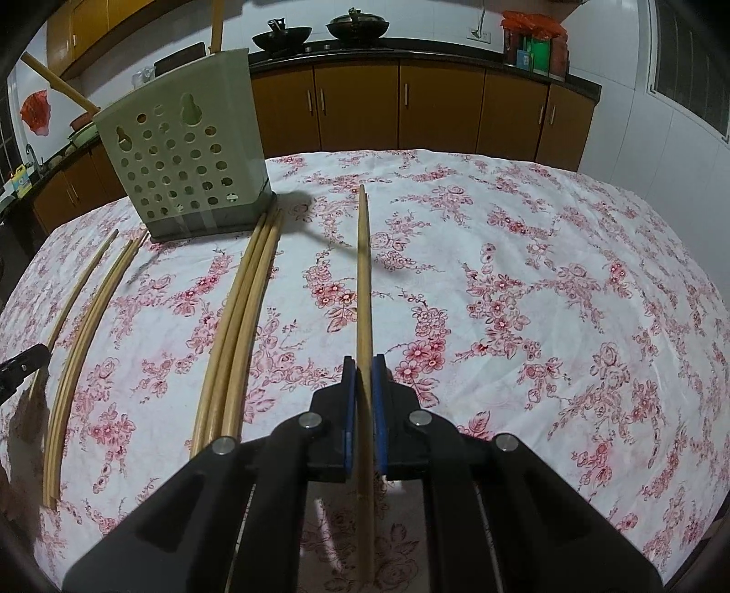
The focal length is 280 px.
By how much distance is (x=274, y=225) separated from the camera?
0.683ft

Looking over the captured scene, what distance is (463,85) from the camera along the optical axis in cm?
97.8

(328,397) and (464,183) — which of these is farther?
(464,183)

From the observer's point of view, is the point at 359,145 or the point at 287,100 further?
the point at 359,145

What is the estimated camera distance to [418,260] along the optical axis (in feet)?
0.602

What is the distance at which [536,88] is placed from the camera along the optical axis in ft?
3.006

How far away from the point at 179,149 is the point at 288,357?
0.169 meters

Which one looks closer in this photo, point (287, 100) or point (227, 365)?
point (227, 365)

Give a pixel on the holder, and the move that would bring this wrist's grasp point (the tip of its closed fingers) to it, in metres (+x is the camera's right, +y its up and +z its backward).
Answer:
[183, 160], offset (-0.135, 0.138, -0.029)

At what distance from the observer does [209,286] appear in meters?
0.174

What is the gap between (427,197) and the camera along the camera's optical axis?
24.0 centimetres

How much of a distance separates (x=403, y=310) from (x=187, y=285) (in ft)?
0.499

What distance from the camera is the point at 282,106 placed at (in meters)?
1.052

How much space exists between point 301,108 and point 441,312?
131.9 centimetres

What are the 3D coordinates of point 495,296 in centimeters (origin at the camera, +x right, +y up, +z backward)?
(8.2, 0.1, -16.0)

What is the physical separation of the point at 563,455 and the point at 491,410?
0.159 ft

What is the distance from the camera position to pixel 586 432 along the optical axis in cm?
9.8

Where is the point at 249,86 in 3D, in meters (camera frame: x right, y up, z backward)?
(-0.085, 0.158, -0.153)
